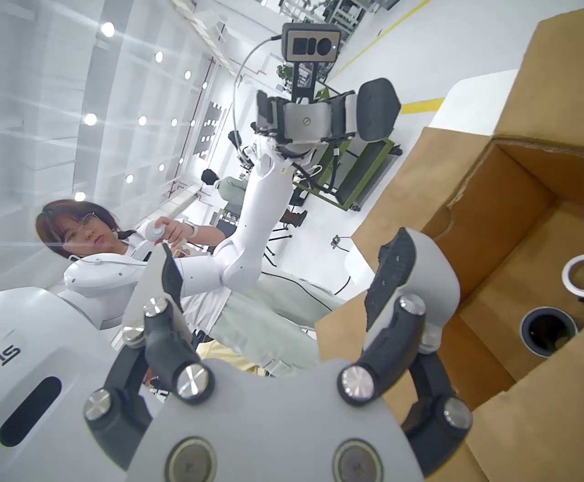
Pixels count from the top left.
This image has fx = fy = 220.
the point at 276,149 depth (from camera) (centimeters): 31.3
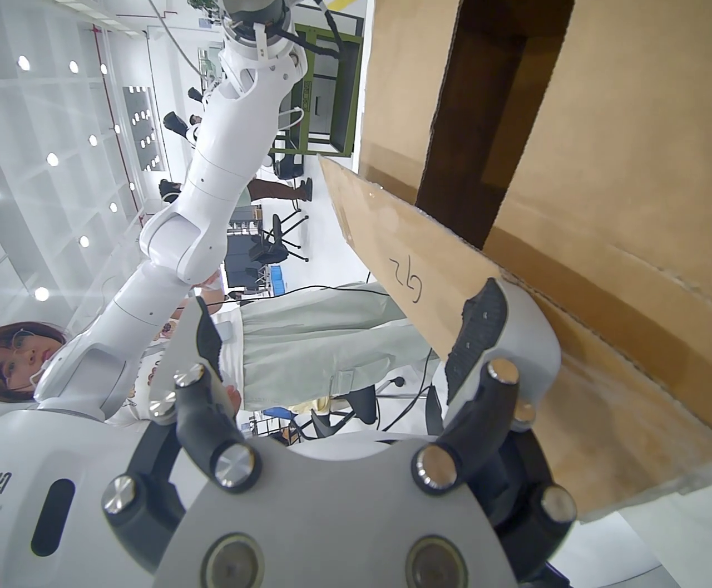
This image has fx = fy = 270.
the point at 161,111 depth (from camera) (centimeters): 488.4
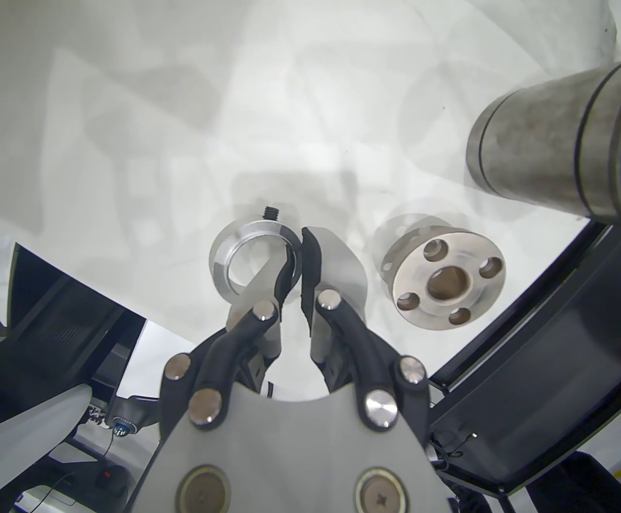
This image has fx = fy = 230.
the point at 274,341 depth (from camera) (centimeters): 8.8
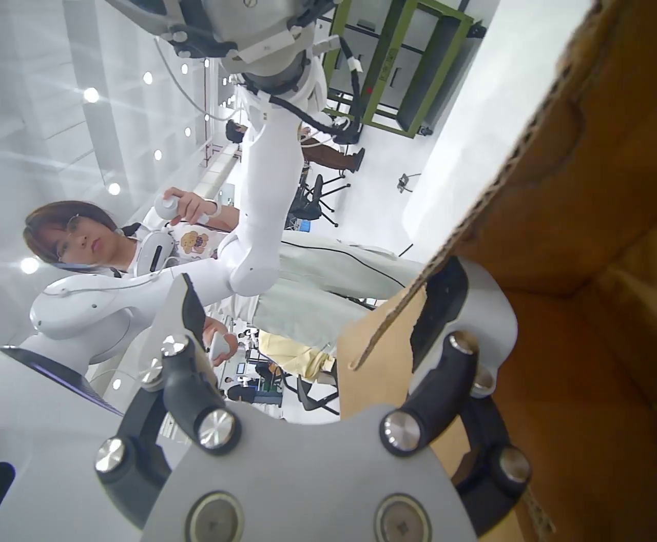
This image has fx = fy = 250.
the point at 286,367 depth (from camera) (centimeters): 132.0
